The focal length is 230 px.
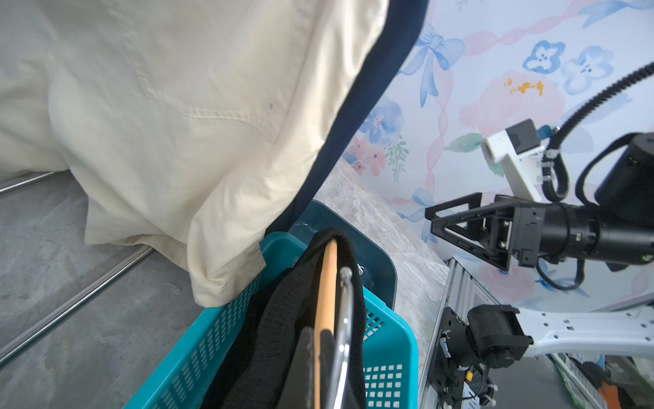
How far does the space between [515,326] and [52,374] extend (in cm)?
62.7

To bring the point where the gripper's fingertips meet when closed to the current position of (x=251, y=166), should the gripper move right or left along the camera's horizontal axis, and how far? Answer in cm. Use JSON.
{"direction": "left", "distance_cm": 5.4}

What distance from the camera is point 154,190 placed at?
0.753 ft

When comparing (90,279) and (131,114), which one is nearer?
(131,114)

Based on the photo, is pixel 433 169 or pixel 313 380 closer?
pixel 313 380

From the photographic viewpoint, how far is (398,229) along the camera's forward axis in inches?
26.76

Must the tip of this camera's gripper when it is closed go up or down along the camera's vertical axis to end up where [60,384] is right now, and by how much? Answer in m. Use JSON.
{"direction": "down", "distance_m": 0.111}

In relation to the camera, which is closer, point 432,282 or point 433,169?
point 432,282

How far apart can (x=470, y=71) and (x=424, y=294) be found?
1.716 feet

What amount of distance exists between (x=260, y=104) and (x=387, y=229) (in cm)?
55.4

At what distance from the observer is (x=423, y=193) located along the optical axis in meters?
0.72

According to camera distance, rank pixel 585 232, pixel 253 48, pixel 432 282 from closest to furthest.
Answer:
pixel 253 48, pixel 585 232, pixel 432 282

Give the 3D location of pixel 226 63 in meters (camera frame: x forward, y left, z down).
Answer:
(0.148, 0.062, -0.088)

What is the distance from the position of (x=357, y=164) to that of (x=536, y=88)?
0.47 m

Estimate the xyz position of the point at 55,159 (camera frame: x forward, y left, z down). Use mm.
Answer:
(264, 309, -53)

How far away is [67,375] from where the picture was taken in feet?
0.75

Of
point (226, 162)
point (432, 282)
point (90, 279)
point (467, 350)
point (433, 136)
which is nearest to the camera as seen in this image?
point (226, 162)

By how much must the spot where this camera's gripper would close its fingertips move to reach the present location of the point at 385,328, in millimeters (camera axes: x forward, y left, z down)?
(248, -95, 119)

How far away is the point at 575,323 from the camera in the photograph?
376 millimetres

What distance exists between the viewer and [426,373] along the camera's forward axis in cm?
43.6

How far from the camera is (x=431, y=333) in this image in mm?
502

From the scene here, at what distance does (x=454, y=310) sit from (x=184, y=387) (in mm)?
598

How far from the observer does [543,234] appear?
0.24m

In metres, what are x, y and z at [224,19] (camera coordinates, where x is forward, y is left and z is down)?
(0.138, 0.059, -0.107)

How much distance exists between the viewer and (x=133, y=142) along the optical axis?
0.708ft

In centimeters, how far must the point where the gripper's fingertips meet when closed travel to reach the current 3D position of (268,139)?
12.9

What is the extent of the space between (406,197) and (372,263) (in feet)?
1.09
